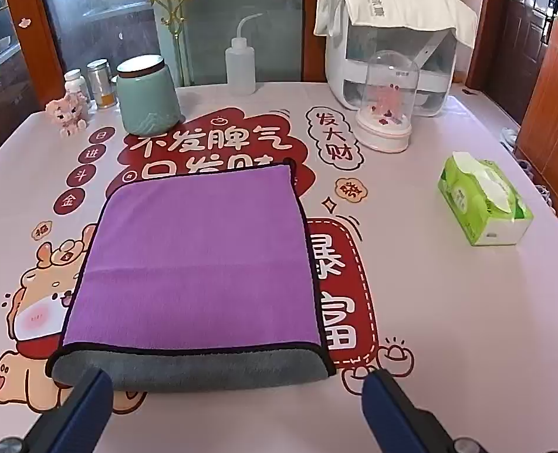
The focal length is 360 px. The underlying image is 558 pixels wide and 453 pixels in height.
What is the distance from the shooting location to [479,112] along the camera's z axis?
250.1 cm

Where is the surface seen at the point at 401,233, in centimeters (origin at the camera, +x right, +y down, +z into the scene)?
(16.8, 0.6, 47.5)

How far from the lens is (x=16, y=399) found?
11.03 inches

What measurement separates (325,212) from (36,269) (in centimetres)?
41.2

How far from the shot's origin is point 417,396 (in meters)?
0.317

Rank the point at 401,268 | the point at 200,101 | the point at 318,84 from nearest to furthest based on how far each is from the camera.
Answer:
the point at 401,268
the point at 200,101
the point at 318,84

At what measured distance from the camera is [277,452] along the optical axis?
276 mm

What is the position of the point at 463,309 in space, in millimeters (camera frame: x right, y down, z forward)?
(230, 94, 392)

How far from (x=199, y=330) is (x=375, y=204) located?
1.009 ft

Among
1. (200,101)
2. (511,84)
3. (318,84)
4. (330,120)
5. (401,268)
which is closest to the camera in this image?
(401,268)

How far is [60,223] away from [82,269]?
11.8cm

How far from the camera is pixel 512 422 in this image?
290mm

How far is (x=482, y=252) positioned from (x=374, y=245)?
17.0 centimetres

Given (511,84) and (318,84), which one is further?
(511,84)

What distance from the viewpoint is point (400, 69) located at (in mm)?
531

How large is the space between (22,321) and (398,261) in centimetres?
48.2

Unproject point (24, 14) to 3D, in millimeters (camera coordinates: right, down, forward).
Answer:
(-577, -542, 588)

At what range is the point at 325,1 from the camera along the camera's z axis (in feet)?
2.189

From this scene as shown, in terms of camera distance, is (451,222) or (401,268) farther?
(451,222)

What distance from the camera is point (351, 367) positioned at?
34.0 centimetres

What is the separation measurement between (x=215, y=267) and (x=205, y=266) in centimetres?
1.2

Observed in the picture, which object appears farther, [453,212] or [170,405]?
[453,212]

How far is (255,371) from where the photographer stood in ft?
1.052
